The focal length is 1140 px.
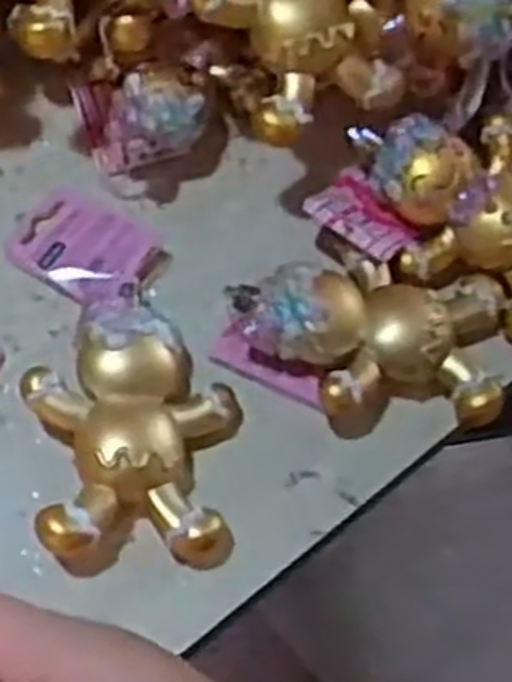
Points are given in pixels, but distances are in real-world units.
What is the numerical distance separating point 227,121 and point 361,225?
3.73 inches

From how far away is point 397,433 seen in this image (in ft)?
1.628

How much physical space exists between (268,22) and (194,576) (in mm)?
236

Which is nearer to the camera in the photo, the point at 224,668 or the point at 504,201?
the point at 504,201

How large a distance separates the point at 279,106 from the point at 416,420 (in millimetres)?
148

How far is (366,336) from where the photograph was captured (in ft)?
1.594

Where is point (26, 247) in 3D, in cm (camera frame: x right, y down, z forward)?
(-10.4, -4.2, 51.7)

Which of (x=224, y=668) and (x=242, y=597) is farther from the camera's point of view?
(x=224, y=668)

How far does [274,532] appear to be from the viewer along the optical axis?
47.5 centimetres

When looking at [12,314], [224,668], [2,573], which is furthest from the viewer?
[224,668]

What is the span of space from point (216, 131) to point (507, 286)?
158 mm

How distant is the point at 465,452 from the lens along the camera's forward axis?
1.189 meters

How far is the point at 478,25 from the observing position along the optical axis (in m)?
0.503

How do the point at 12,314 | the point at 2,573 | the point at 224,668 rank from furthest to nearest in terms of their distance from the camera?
the point at 224,668
the point at 12,314
the point at 2,573

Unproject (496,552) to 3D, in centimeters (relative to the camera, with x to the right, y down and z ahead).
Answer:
(25.2, 22.2, 120.0)

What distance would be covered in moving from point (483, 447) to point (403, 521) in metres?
0.119

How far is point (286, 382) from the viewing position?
49.4cm

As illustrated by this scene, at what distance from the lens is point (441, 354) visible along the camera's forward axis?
1.583 feet

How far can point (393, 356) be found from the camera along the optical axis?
493mm

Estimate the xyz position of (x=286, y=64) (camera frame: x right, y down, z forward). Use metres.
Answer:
(0.013, -0.118, 0.489)

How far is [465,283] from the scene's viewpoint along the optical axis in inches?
20.19

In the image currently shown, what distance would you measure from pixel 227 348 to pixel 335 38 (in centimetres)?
14.0

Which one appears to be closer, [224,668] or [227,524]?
[227,524]
